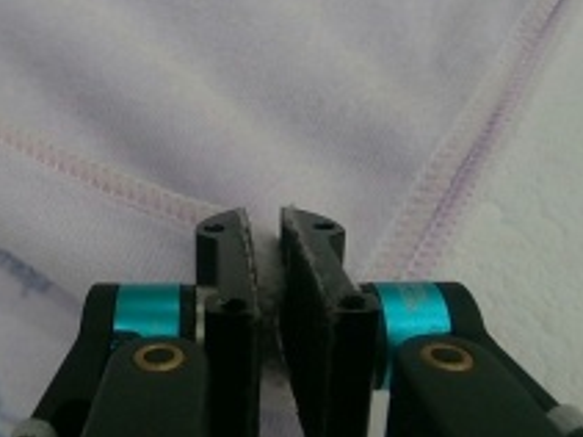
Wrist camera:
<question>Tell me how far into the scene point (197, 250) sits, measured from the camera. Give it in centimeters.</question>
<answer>9.6 cm.</answer>
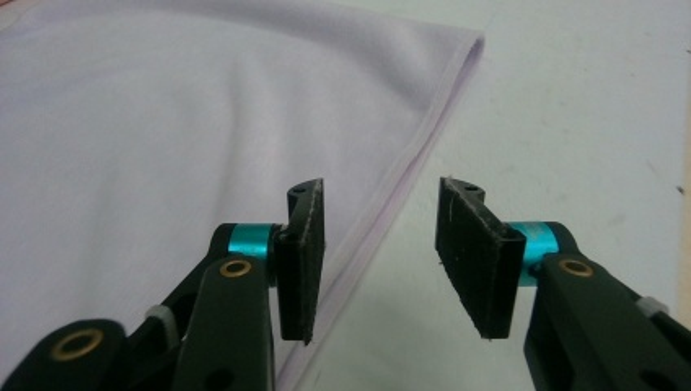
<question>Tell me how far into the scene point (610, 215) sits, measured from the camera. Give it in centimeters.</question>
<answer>15.5 cm.</answer>
